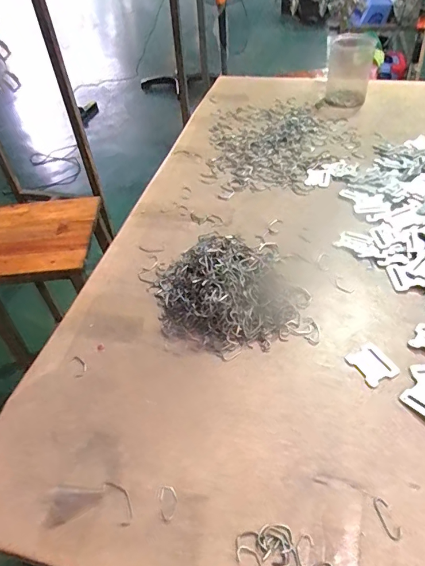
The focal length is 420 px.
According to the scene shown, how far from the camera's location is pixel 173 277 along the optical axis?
64.0 centimetres

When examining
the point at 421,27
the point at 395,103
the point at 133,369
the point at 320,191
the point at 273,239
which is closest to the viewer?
the point at 133,369

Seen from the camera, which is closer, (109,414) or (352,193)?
(109,414)

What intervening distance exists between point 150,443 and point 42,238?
0.701 metres

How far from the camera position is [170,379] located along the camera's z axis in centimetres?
52.8

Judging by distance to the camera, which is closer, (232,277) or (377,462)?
(377,462)

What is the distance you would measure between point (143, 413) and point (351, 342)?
276 millimetres

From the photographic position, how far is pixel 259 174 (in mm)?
829

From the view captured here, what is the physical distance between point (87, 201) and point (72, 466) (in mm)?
755

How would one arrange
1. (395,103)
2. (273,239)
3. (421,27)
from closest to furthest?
1. (273,239)
2. (395,103)
3. (421,27)

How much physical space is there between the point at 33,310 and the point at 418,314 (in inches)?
60.68

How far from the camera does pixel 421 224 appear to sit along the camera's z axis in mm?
661

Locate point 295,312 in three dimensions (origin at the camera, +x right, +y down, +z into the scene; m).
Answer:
(0.114, 0.041, 0.575)

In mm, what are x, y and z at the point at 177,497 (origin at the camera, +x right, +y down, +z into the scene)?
(-36, 218, 424)

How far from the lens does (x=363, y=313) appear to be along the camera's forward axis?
1.879 ft

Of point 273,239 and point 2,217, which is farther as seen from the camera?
point 2,217

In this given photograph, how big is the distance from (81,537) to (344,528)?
249 mm

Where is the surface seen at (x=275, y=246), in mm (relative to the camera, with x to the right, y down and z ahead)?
(103, -59, 680)

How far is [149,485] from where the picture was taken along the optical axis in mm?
437

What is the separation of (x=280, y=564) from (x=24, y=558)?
239 mm

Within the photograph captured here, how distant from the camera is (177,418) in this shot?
19.16 inches

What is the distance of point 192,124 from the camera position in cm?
101.1

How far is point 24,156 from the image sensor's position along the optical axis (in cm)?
240.0
